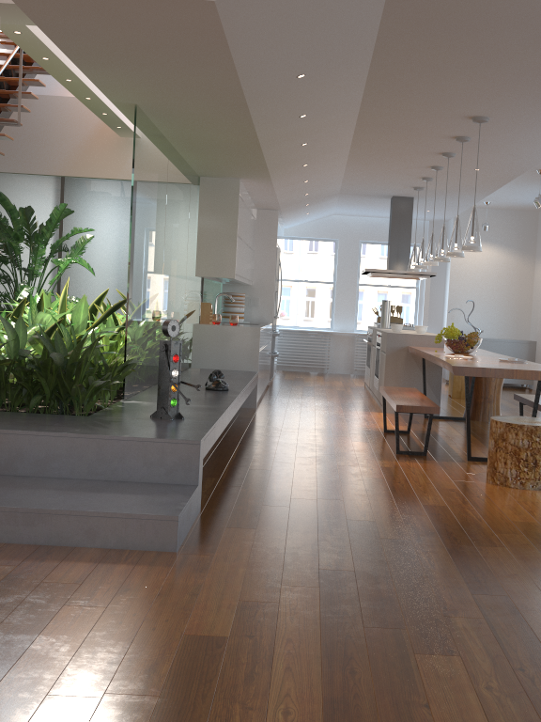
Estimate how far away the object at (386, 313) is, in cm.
1047.7
